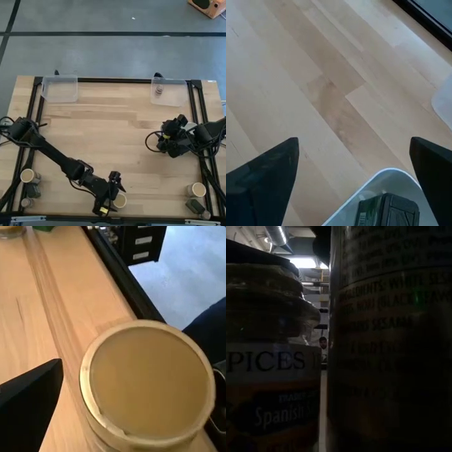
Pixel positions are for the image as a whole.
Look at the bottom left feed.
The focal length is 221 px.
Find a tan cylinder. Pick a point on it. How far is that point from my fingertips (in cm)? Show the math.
Where the fingertips would meet: at (138, 370), depth ≈ 11.0 cm
Tan cylinder: at (145, 382), depth ≈ 9.5 cm
Forward = object depth - fingertip depth = 9.5 - 11.0 = -1.5 cm
Right of the fingertips ≈ 0.1 cm
Down from the fingertips ≈ 0.3 cm
Total distance = sqrt(forward^2 + right^2 + down^2) = sqrt((-1.5)^2 + 0.1^2 + 0.3^2) = 1.5 cm
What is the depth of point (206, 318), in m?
0.64
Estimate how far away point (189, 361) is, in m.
0.10
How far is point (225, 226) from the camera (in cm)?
196.6
